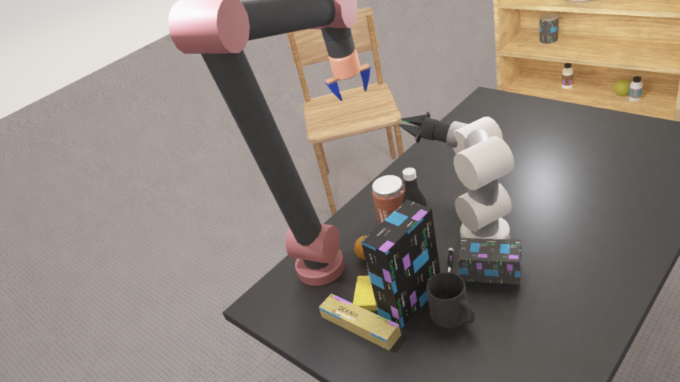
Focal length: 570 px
- From the viewpoint of this shot, is the box at [401, 261] under 0.8 m away?
= no
- Please report the distance between the lens and the jar at [387, 195]. Report lengths in m. A rough figure will do.
= 1.5
- need distance the jar at [387, 195] to the box at [401, 261]
Report lengths in m. A rough figure will do.
= 0.3
